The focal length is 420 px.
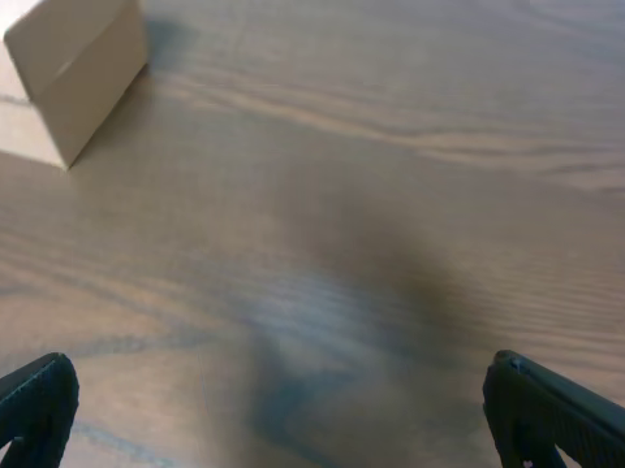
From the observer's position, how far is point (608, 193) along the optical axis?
340 mm

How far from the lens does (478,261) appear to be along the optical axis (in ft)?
0.939

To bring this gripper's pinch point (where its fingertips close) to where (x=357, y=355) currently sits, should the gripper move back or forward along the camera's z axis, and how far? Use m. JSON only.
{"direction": "forward", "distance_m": 0.144}

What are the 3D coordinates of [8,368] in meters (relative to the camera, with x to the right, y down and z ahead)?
(-0.156, 0.069, 0.203)

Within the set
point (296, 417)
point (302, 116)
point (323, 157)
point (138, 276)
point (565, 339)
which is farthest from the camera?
point (302, 116)

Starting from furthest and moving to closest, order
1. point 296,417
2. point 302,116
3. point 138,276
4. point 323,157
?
1. point 302,116
2. point 323,157
3. point 138,276
4. point 296,417

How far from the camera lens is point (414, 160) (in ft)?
1.079

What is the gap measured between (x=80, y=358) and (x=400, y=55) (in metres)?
0.365

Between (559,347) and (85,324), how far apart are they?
0.273 metres

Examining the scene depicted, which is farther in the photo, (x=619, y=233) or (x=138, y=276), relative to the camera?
(x=619, y=233)

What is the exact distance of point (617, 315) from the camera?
28.0 centimetres

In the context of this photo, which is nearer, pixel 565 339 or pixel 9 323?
pixel 9 323

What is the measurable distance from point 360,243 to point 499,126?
0.590 feet

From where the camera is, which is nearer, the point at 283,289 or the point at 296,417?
the point at 296,417

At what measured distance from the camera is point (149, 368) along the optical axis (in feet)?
0.708

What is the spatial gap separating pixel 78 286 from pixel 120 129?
0.129 metres

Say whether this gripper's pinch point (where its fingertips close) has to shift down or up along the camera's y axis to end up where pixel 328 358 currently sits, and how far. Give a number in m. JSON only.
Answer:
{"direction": "down", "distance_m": 0.034}

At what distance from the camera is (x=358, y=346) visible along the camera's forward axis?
0.241 meters

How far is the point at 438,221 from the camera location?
0.299m

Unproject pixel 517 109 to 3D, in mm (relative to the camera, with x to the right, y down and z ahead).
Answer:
(178, -108, 382)

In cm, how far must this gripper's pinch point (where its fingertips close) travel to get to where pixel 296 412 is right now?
13.5

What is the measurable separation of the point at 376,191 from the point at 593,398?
23.9 cm

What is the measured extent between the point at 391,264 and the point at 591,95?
28.8 centimetres

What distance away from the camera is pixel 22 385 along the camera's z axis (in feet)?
0.238

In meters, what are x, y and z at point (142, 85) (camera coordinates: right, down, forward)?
(-0.138, -0.121, 0.332)

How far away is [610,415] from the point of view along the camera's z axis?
0.224 feet

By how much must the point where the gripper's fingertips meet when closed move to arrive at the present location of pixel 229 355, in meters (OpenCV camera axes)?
(-0.037, 0.032, 0.132)
